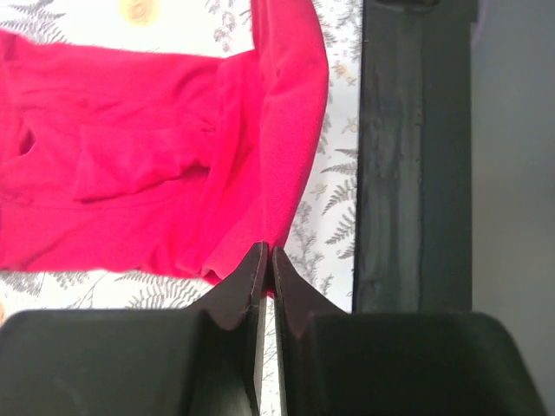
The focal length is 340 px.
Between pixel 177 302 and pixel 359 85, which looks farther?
pixel 359 85

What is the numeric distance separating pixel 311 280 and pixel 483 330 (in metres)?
0.31

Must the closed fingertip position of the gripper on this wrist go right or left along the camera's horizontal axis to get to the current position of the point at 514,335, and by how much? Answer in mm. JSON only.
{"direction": "right", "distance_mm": 25}

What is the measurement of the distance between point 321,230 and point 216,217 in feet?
0.34

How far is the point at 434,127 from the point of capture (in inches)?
14.16

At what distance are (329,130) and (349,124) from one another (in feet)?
0.07

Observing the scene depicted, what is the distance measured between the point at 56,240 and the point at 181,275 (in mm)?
115

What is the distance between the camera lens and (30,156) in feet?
1.00

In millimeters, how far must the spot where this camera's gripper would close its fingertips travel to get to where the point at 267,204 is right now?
22

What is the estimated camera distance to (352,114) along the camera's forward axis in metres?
0.35

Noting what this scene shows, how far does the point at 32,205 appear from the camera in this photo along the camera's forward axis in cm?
30.2

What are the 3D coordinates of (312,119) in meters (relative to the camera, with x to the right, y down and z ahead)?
(0.021, -0.045, 0.166)

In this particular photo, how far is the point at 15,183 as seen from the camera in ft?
0.99

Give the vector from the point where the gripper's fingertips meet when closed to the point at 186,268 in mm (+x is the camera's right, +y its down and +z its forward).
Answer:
(-77, 36, 169)

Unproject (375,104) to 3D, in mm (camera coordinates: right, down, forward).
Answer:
(111, -113, 357)

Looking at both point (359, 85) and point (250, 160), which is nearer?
point (250, 160)

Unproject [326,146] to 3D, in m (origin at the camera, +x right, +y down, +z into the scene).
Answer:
(0.057, -0.066, 0.350)

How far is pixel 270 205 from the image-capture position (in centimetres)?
15.4

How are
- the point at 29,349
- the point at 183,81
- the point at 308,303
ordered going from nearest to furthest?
the point at 29,349 → the point at 308,303 → the point at 183,81

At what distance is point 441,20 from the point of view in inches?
14.56

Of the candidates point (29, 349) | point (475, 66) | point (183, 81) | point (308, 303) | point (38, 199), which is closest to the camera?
point (29, 349)

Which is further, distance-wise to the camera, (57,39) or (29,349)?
(57,39)

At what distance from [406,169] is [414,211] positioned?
1.74 inches

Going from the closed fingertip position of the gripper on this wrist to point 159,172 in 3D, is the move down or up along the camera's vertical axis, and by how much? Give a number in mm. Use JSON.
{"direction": "up", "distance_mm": 55}

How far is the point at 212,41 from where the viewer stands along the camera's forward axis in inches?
13.81

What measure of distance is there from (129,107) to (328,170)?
8.12 inches

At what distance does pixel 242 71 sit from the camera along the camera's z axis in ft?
1.10
